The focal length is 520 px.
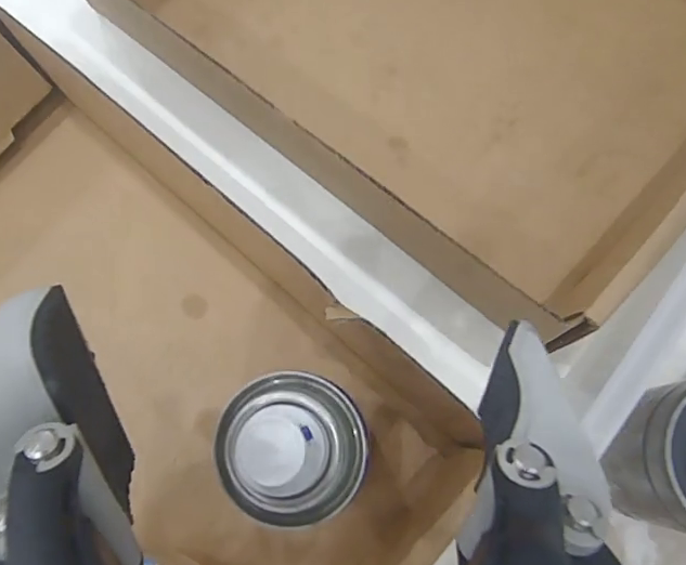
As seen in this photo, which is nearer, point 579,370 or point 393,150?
point 579,370

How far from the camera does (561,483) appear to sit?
0.091m

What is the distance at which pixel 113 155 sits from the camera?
0.896 ft

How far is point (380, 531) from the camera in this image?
0.710 ft

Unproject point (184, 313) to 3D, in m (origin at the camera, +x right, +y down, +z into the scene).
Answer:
(-0.077, 0.015, 0.247)

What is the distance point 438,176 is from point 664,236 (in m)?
0.108

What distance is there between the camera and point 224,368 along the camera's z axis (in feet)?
0.783

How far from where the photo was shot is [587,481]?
92 mm

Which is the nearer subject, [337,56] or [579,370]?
[579,370]

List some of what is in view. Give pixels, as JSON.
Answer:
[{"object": "spray can", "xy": [292, 450]}]

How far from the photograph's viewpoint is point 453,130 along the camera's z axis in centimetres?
26.8

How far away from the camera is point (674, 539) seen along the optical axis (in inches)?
8.25

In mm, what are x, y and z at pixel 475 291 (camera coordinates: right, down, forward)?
(54, 4, 221)

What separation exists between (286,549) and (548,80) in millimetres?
256

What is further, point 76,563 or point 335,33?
point 335,33

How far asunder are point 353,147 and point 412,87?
0.147 ft

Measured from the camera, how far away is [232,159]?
0.894 ft

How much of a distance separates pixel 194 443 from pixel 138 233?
0.363ft
